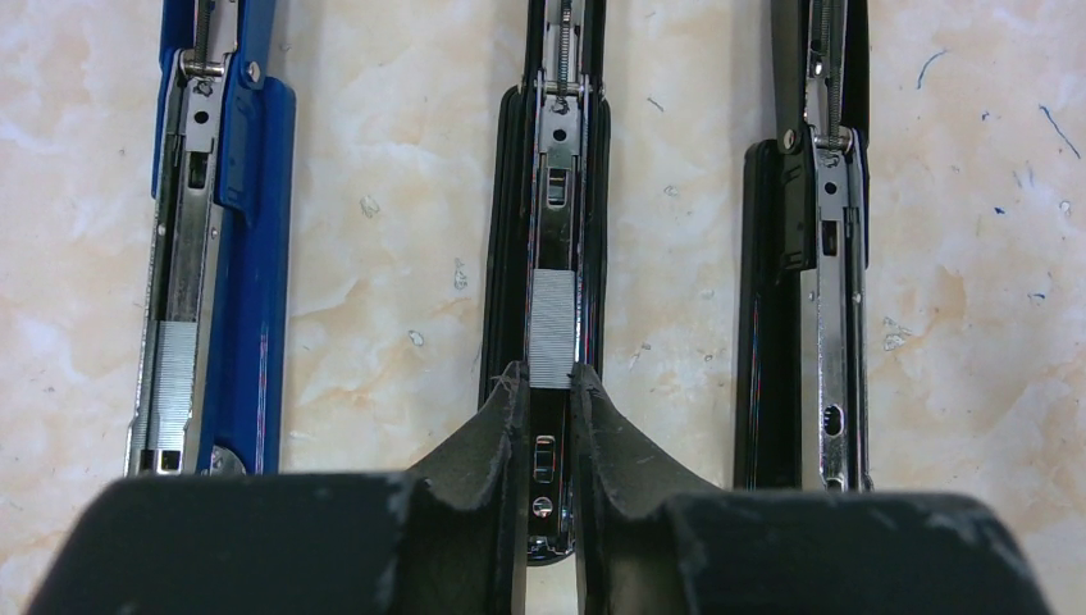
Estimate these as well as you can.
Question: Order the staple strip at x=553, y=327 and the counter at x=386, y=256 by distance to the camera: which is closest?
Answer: the staple strip

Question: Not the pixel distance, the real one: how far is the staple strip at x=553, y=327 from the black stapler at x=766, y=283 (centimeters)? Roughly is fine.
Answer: roughly 8 cm

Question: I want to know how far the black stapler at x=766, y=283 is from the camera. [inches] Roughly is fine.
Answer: roughly 7 in

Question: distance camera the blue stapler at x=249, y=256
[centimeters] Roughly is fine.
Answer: roughly 17 cm

